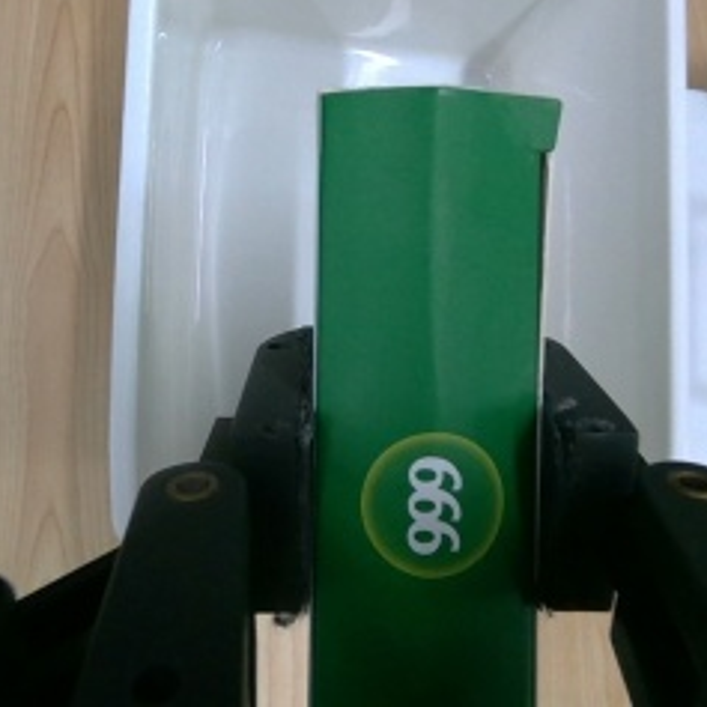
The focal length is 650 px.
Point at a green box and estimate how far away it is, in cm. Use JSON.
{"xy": [431, 150], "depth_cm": 8.0}
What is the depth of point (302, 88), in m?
0.317
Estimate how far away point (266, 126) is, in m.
0.313
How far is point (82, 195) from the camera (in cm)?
29.8
